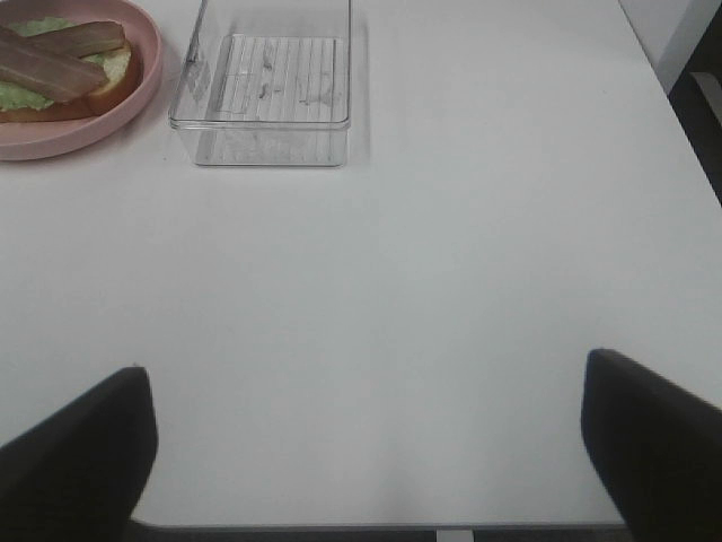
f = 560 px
The surface at (706, 306) is at a depth of 38.0 centimetres.
From the surface at (337, 449) to the surface at (137, 264) it is 18.9 centimetres.
Along the camera's viewing axis, the surface at (142, 425) is 11.3 centimetres out.
The distance of the surface at (446, 331) from the surface at (672, 330) is about 14.7 centimetres.
From the look of it, the surface at (672, 330) is 37.0 centimetres from the camera.
Relative to the camera, the surface at (337, 449) sits at a depth of 32.4 centimetres.
The distance between the lens and the surface at (446, 331) is 36.7 centimetres.
